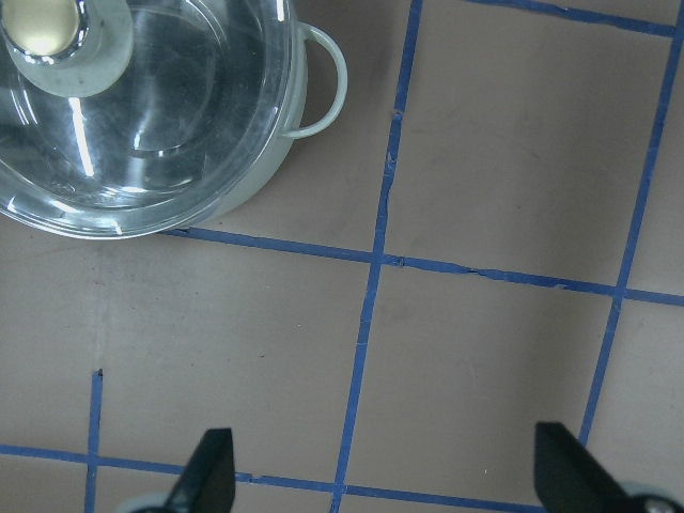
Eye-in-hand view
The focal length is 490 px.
Would pushing the lid at (129, 159) to the right, as seen from the camera, move it toward the pot handle at (312, 32)?
yes
Pushing it toward the image centre, which direction does the lid at (129, 159) go: left or right?
right
